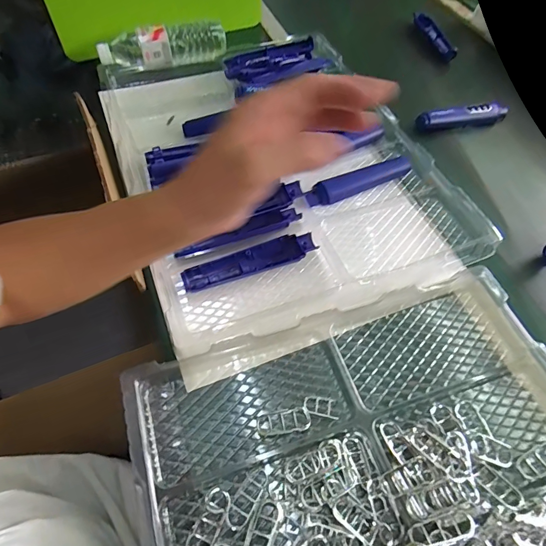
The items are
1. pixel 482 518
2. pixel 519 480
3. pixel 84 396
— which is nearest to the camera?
pixel 482 518

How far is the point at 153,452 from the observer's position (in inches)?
14.13

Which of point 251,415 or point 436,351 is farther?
point 436,351

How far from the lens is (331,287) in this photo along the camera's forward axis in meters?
0.459

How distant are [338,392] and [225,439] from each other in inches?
4.82

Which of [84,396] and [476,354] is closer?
[476,354]

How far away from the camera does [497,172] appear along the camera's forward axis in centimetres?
64.5

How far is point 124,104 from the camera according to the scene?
25.06 inches

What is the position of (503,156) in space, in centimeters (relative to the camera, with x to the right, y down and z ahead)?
(40.0, -20.3, 66.9)

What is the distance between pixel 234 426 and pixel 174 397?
0.067 m

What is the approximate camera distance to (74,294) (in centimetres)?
36.8

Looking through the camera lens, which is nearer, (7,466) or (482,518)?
(482,518)

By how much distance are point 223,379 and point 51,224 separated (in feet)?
0.718

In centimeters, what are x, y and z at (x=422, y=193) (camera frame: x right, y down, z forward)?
(21.9, -11.7, 56.3)

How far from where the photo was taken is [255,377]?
0.405 m

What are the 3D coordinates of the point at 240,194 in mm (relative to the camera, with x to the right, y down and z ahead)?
(-22, -54, 266)

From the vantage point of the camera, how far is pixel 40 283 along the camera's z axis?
34.8 centimetres

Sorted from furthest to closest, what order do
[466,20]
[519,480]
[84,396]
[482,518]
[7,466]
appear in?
1. [466,20]
2. [84,396]
3. [7,466]
4. [519,480]
5. [482,518]

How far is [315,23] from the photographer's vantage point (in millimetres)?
1104

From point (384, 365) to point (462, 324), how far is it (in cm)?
10.8

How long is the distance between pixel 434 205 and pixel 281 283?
260mm

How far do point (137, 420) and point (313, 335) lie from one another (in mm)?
197

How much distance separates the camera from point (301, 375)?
411mm
